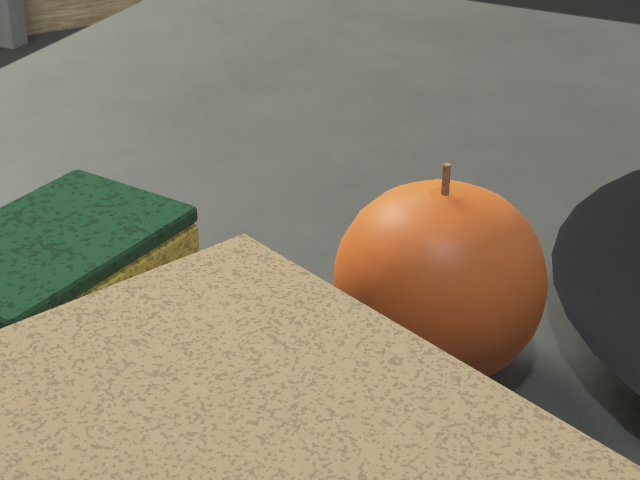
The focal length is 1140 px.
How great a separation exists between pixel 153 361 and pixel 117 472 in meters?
0.05

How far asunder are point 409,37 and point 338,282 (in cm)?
35.3

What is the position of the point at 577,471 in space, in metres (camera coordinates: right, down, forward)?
(0.061, 0.055, 0.269)

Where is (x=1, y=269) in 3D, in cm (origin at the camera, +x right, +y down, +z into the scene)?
(-10.2, 0.9, 36.5)

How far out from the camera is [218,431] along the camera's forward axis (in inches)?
11.10

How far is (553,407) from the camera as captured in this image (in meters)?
0.36

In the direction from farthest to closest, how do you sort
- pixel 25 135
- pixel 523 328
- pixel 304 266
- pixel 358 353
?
pixel 25 135 → pixel 304 266 → pixel 523 328 → pixel 358 353

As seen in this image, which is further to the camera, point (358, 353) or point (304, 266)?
point (304, 266)

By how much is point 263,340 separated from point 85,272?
7.7 cm

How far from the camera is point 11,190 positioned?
0.50m

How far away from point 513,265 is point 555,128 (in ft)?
0.77

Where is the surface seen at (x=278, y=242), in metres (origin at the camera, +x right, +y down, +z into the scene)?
(-0.017, 0.001, 0.460)

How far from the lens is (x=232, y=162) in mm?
527

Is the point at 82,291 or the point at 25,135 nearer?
the point at 82,291

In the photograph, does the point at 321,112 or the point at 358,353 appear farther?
the point at 321,112

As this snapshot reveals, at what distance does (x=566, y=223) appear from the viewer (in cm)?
43.5

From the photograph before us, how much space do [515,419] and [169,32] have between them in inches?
18.08

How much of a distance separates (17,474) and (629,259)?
9.78 inches

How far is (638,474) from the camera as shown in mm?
269

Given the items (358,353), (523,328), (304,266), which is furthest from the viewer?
(304,266)

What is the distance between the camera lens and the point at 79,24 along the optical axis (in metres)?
2.82

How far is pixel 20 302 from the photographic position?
0.35 meters

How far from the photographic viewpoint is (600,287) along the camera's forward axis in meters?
0.40
